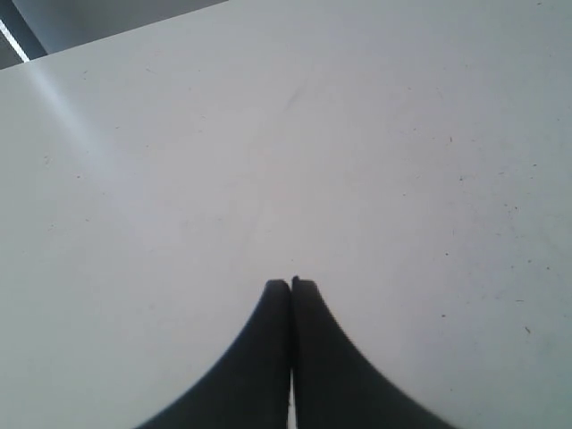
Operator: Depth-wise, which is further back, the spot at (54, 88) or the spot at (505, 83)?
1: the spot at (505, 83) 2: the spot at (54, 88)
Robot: 2: the spot at (54, 88)
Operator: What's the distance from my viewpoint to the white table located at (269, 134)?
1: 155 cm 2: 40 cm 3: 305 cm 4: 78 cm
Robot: 2: 40 cm
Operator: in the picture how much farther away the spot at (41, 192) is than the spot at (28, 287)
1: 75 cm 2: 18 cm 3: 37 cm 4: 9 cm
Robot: 4: 9 cm
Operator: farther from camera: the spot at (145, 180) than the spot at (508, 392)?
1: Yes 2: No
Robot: 1: Yes
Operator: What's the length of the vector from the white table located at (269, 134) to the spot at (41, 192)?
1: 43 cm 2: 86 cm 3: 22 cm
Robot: 3: 22 cm
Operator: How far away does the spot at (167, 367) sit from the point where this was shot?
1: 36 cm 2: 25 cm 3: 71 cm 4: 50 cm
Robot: 2: 25 cm
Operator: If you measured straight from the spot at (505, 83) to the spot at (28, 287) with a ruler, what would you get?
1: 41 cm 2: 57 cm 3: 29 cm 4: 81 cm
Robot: 1: 41 cm
